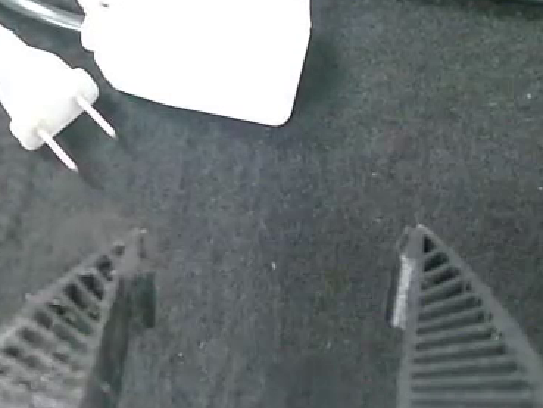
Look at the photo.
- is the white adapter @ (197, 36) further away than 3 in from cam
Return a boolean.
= true
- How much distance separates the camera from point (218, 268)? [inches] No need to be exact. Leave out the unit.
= 7
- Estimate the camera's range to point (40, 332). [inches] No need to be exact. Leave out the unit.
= 4
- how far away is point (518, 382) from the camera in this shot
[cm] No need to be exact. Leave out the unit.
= 10
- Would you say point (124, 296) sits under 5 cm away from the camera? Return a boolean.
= false
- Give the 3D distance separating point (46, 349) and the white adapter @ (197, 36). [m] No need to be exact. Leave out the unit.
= 0.09
